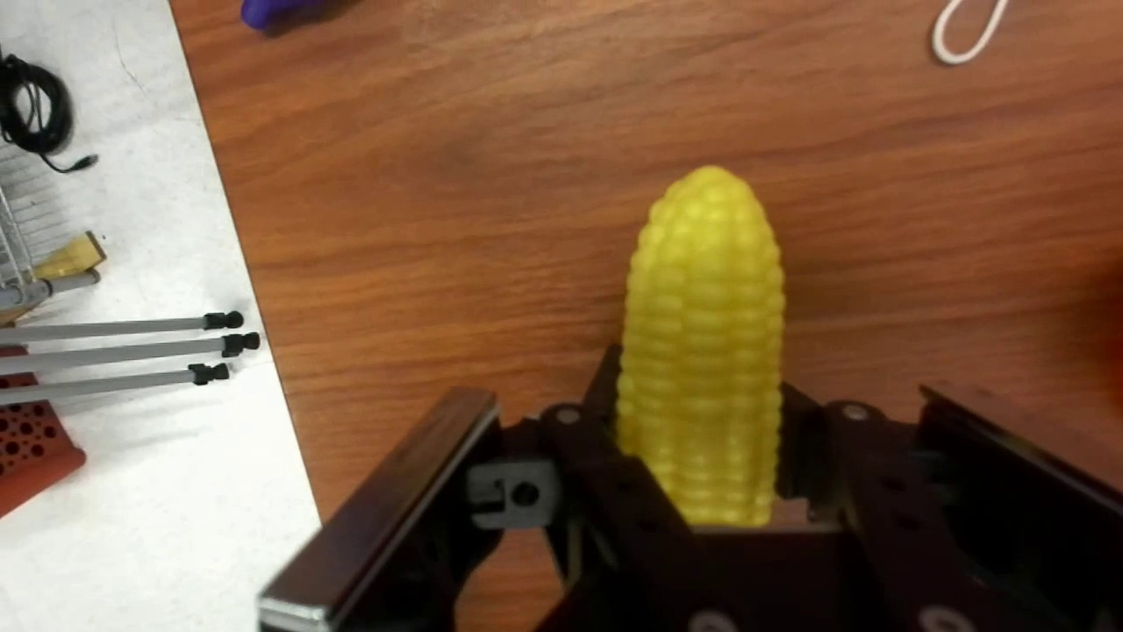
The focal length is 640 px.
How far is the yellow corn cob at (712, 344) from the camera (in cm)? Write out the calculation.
True span ~ 3.3 cm
Opposite edges: (623, 341), (780, 348)
Span in the image = sqrt((780 - 623)**2 + (348 - 341)**2) = 157 px
Depth = focal length * true span / span in the image = 640 * 3.3 / 157 = 13.5 cm
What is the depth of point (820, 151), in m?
0.156
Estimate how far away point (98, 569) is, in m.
1.244
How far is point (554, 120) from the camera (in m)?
0.167
